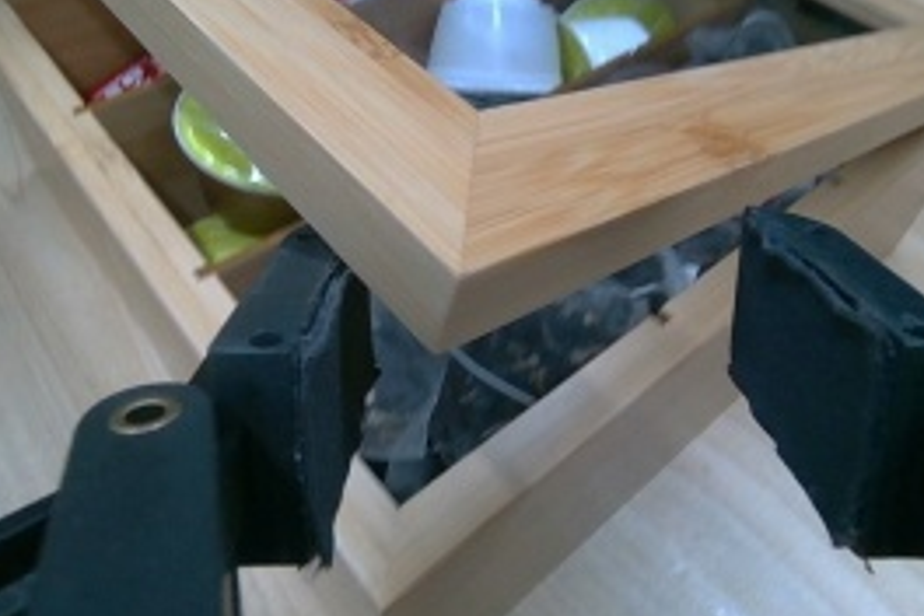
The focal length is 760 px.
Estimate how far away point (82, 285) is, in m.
0.248
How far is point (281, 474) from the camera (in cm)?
7.0
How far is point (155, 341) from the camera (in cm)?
23.0
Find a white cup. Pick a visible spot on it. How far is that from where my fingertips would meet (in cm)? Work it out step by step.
Where the fingertips would meet: pixel (549, 254), depth ≈ 11.2 cm
White cup: pixel (491, 54), depth ≈ 23.9 cm
Forward = object depth − fingertip depth = 23.9 − 11.2 = 12.7 cm
Right of the fingertips ≈ -0.8 cm
Down from the fingertips ≈ -5.5 cm
Total distance = √(forward² + right² + down²) = √(12.7² + (-0.8)² + (-5.5)²) = 13.9 cm
